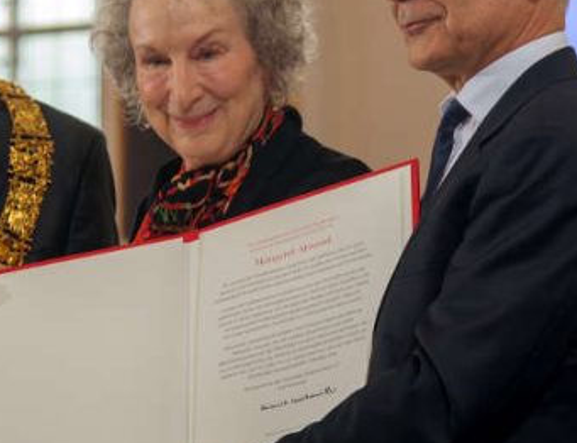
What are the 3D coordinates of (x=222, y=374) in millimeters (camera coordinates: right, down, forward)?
(-108, 250, 6465)

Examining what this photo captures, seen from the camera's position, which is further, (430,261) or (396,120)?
(396,120)

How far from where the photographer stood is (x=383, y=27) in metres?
22.5

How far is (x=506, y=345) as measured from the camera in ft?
17.7

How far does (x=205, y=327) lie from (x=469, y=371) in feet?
4.05

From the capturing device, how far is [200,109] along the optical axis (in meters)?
7.34

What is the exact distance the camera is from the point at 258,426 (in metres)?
6.26

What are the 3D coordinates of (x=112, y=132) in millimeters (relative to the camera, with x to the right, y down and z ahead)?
(-1003, -506, 22569)

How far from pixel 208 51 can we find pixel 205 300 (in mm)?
916

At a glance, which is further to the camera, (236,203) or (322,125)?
(322,125)

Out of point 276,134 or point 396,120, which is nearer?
point 276,134

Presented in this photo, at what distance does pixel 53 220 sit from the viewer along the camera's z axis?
739 centimetres

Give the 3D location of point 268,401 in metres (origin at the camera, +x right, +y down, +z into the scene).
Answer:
(-0.03, 0.29, 6.30)

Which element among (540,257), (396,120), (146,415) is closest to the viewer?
(540,257)

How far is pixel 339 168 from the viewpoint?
23.7 feet

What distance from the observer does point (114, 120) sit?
22.9m

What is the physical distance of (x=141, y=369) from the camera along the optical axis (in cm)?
668

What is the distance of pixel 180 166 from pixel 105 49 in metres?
0.41

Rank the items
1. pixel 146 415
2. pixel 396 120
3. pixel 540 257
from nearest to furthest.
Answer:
pixel 540 257 → pixel 146 415 → pixel 396 120

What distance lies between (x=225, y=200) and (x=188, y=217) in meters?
0.09

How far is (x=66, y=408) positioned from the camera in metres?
6.73

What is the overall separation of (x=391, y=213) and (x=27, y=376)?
2.93 ft
